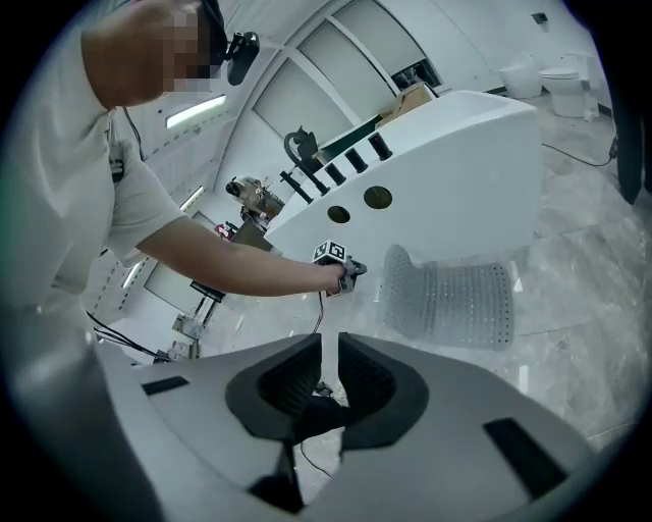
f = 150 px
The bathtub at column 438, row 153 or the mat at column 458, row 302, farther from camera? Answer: the mat
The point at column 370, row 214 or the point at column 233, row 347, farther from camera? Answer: the point at column 233, row 347
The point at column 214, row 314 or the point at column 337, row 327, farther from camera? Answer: the point at column 214, row 314
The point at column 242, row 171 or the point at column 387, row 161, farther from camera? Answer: the point at column 242, row 171
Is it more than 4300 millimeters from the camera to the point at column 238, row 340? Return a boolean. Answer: false
